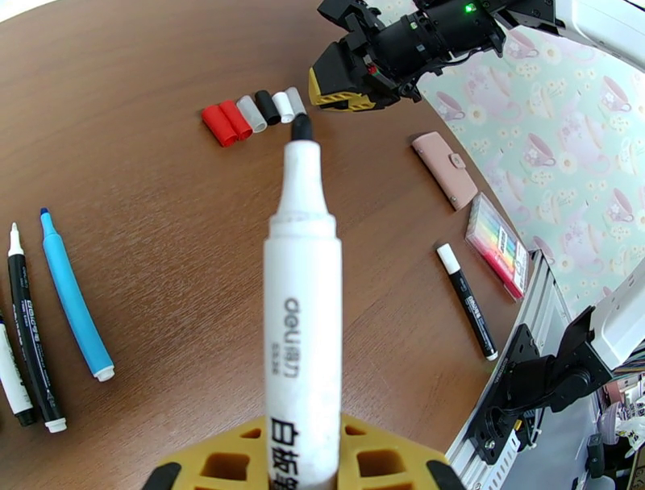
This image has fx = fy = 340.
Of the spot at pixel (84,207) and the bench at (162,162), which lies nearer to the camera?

Looks like the spot at pixel (84,207).

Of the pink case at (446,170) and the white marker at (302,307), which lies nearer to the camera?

Looks like the white marker.

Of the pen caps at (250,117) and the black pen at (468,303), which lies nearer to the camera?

Looks like the pen caps.

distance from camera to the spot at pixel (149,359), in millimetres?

Around 187 mm.

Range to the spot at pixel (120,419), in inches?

Depth: 6.4 in.

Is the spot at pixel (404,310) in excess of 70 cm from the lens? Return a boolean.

False

